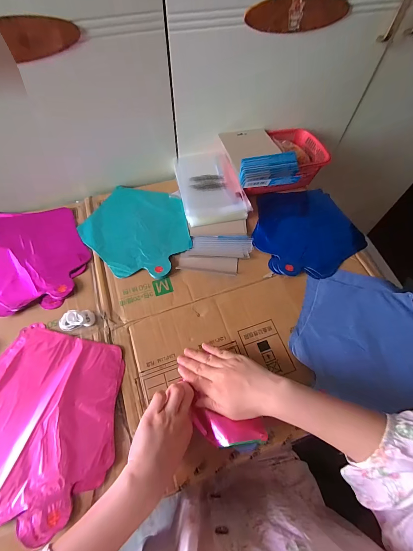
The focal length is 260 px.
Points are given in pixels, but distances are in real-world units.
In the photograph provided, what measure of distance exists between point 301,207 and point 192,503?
585 mm

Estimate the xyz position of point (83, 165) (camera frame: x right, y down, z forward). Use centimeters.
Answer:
(-29.2, -25.9, 61.5)

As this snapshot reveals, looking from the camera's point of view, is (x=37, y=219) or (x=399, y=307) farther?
(x=37, y=219)

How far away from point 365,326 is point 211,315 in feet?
0.91

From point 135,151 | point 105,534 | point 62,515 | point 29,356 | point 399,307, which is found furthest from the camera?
point 135,151

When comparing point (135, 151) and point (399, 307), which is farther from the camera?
point (135, 151)

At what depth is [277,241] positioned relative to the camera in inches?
21.44

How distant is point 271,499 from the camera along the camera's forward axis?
1.249 ft

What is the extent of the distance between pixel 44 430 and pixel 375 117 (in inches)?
61.03

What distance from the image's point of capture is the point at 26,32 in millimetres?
365

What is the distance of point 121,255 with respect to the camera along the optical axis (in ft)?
1.69

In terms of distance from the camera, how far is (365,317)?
0.47m

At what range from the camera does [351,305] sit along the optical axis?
480 millimetres

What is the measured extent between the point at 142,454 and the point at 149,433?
23 millimetres

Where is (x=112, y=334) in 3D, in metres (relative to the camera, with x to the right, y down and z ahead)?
(-0.159, 0.100, 0.441)

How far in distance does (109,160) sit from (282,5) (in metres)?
0.45

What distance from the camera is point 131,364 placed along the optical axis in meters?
0.42

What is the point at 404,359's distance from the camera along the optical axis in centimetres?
44.1

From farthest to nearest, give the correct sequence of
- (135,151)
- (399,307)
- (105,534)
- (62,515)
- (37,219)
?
(135,151)
(37,219)
(399,307)
(62,515)
(105,534)

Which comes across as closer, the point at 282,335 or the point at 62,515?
the point at 62,515

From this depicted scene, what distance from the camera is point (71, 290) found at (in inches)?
18.70

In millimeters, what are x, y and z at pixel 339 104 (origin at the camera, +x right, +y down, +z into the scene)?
(339, -436, 664)

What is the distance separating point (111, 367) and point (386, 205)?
1412 millimetres
